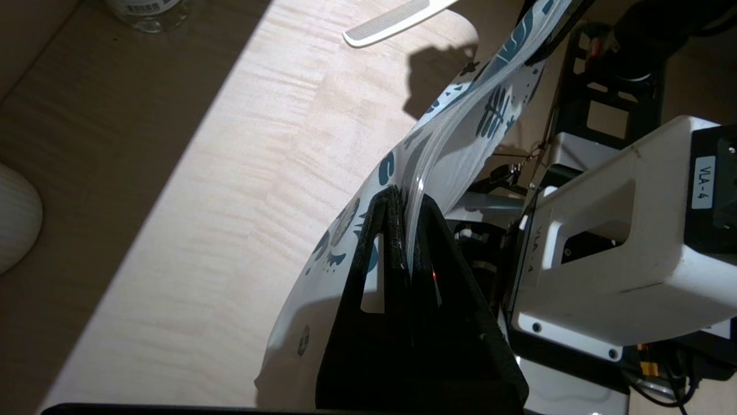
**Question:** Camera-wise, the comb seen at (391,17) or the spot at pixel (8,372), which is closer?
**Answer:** the spot at pixel (8,372)

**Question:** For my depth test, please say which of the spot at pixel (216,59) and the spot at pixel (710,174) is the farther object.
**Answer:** the spot at pixel (216,59)

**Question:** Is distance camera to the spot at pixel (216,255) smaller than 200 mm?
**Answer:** no

